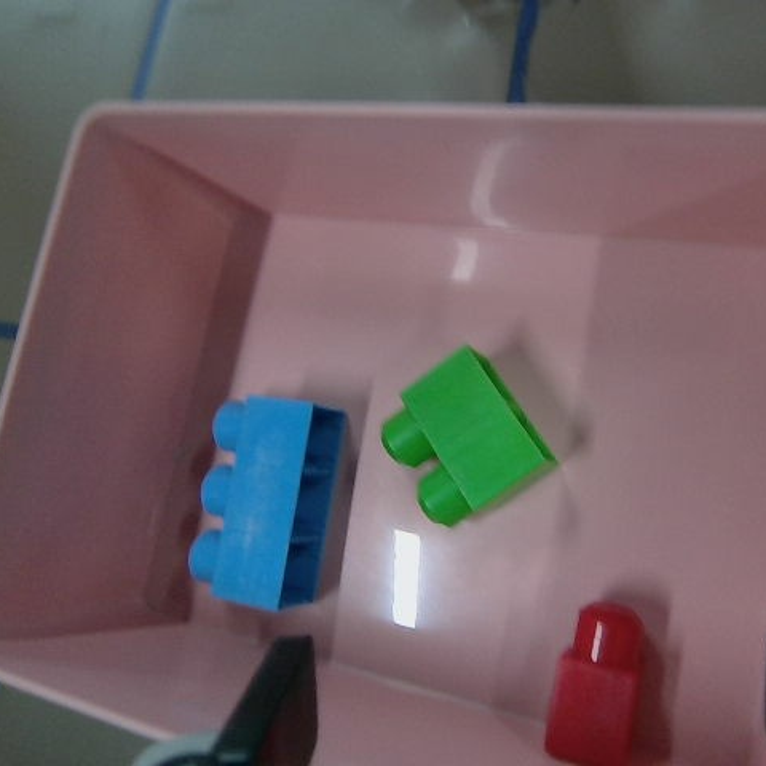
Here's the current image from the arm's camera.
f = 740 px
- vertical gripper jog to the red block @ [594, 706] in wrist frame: 8.1 cm down
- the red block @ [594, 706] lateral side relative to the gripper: right
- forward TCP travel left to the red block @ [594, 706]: 11.8 cm
